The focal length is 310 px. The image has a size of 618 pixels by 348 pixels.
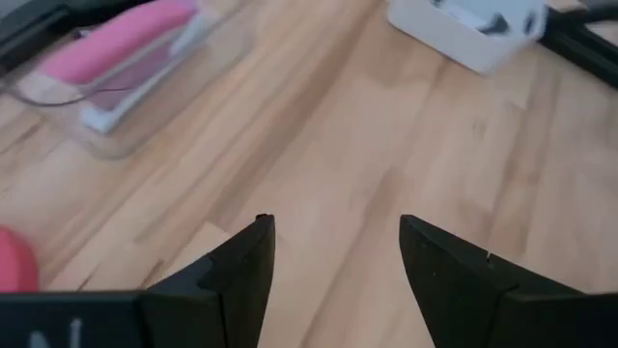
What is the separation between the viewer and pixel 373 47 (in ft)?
1.435

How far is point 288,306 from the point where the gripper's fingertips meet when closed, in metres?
0.206

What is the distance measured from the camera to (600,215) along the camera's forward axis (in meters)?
0.410

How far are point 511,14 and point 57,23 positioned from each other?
0.593 metres

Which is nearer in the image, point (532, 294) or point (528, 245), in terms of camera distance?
point (532, 294)

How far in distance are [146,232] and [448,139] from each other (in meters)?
0.363

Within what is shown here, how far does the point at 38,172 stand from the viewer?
0.284 m

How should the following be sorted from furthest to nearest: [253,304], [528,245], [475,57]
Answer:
[475,57], [528,245], [253,304]

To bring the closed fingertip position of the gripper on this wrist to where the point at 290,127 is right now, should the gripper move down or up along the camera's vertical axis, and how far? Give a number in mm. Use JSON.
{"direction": "up", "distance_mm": 76}

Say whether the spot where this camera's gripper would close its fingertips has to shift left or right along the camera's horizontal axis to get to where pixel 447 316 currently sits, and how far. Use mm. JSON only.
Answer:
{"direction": "right", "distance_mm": 24}

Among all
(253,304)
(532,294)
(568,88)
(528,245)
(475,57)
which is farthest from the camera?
(568,88)

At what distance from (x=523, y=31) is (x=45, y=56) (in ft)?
1.946

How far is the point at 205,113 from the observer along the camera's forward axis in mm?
342

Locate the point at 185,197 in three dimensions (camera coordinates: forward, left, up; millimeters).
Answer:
(304, 122, -20)

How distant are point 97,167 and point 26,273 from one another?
102mm

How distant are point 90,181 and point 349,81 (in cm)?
30.8

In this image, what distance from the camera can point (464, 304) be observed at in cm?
7.0

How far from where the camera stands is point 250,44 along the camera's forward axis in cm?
39.3

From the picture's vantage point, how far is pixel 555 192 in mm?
408

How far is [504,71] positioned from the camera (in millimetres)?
480

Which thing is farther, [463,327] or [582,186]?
[582,186]

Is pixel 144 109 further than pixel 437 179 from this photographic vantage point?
No

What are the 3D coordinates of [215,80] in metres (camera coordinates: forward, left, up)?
(0.361, 0.111, 0.112)

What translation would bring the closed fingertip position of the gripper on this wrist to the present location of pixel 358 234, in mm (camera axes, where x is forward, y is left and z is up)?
(219, -40, -41)

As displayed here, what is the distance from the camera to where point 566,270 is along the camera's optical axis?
1.202 ft

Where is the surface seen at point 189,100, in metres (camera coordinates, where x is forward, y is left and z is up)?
(0.342, 0.134, 0.085)
